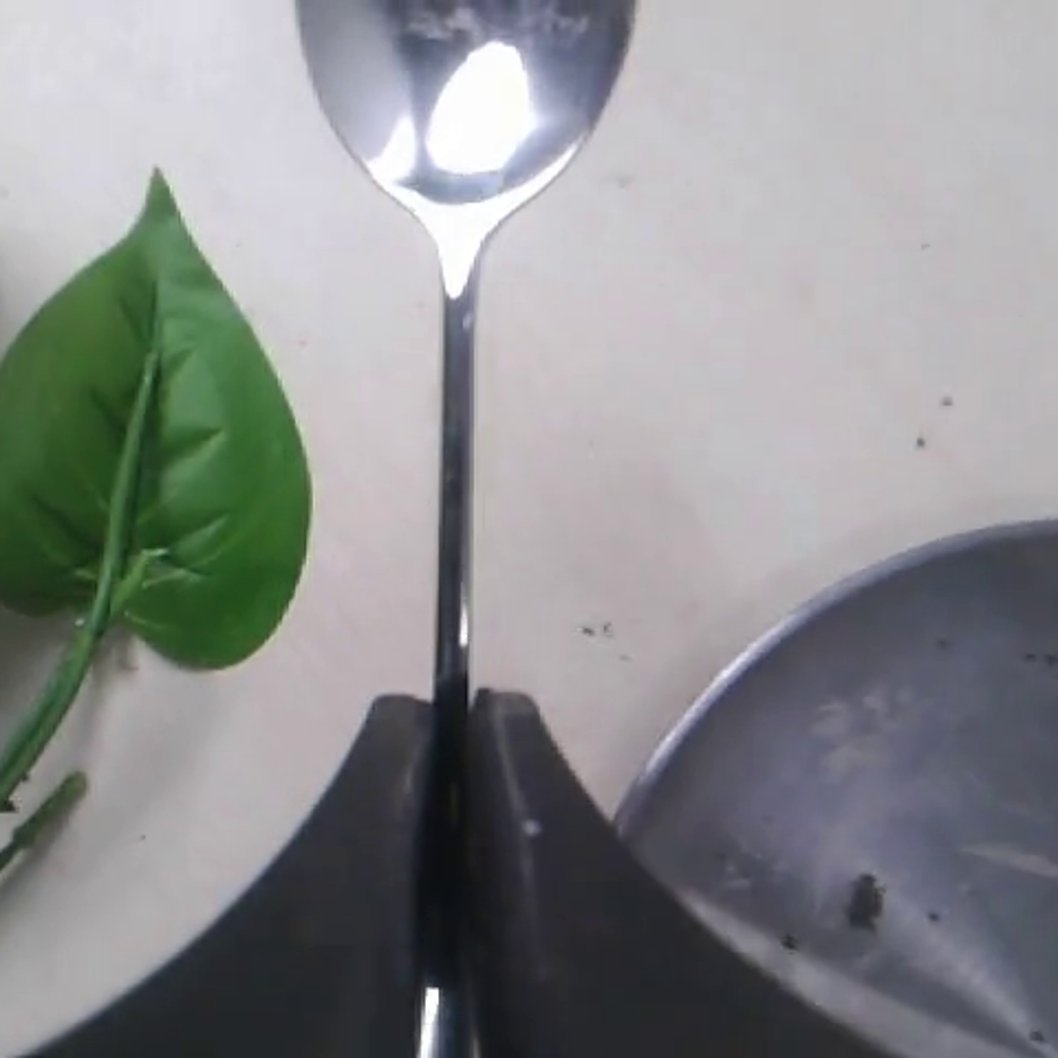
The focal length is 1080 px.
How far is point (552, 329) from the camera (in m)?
0.26
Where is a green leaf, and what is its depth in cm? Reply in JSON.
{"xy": [225, 483], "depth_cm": 24.4}
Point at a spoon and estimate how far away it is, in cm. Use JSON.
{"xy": [466, 100], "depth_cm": 11.9}
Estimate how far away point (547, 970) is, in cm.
6.8
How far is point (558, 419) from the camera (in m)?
0.26
